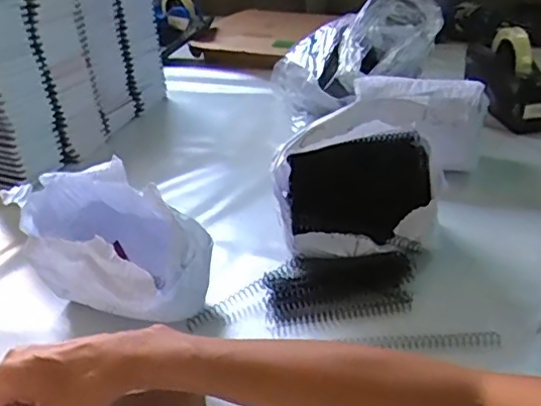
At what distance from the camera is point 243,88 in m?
1.228

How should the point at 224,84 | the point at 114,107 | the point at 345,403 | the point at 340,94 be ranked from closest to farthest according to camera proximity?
the point at 345,403 → the point at 340,94 → the point at 114,107 → the point at 224,84

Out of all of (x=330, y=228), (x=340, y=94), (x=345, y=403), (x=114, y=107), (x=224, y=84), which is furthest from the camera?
(x=224, y=84)

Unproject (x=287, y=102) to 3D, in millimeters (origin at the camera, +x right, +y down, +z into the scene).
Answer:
(31, -185, 1086)

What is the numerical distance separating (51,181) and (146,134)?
0.530 m

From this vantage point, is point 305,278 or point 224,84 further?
point 224,84

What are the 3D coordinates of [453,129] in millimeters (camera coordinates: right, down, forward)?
(251, -100, 809)

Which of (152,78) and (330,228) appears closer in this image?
(330,228)

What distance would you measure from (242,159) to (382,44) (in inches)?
13.35

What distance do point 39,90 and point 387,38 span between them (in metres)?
0.601

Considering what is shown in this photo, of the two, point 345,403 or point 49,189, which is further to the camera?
point 49,189

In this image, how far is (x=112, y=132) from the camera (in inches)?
43.85

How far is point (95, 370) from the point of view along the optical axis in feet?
1.249

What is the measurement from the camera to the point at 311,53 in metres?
1.073

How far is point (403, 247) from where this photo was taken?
0.659m

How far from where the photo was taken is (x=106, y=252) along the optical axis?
1.831 ft

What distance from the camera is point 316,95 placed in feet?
3.357

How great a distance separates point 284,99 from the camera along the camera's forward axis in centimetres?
108.2

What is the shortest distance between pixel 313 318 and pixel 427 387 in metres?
0.265

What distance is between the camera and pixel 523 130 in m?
0.985

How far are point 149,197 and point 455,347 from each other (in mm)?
332

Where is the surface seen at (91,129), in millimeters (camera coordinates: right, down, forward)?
(-323, -132, 1059)

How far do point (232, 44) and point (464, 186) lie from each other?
75.5 cm
